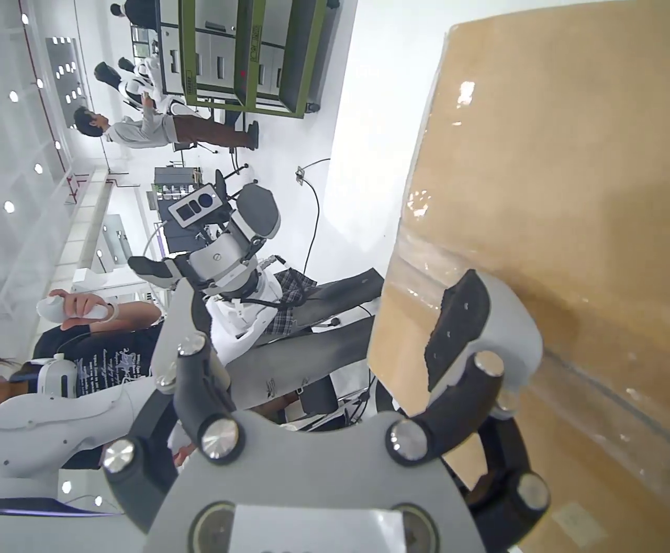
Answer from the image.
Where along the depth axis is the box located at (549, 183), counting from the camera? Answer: 8.2 centimeters
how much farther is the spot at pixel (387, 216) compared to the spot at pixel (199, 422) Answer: 32.6 centimeters
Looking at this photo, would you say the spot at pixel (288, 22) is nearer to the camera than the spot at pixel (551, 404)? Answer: Nope
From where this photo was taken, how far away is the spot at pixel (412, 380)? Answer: 17.5 centimeters
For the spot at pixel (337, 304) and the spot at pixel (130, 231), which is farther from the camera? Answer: The spot at pixel (130, 231)
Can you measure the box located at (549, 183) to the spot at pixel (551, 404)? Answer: 8.8 centimeters
